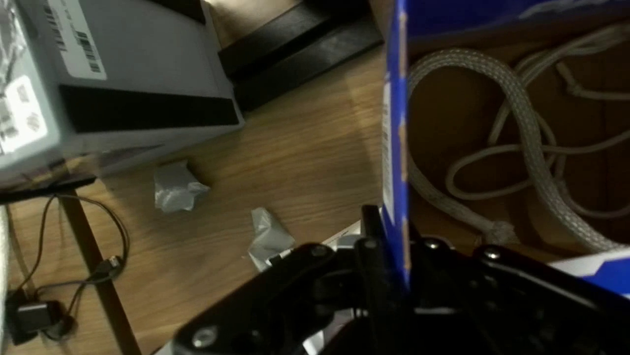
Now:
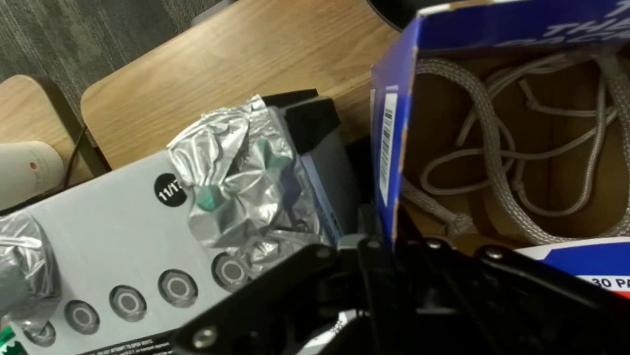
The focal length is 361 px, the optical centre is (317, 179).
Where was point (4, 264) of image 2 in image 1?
out of view
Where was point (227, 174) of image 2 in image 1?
out of view
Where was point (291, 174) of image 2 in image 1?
out of view
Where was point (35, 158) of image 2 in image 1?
out of view
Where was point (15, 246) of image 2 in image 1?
out of view
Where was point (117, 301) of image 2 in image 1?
out of view
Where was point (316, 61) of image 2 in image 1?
out of view
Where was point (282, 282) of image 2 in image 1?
on the gripper
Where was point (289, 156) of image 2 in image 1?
out of view
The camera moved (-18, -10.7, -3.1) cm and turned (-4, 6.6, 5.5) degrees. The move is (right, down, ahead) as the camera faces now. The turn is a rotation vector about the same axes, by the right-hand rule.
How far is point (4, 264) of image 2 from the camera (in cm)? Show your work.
In image 1: out of view, so can't triangulate
Depth ~ 21.2 cm
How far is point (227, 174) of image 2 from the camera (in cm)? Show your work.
In image 1: out of view, so can't triangulate
Depth ~ 17.1 cm
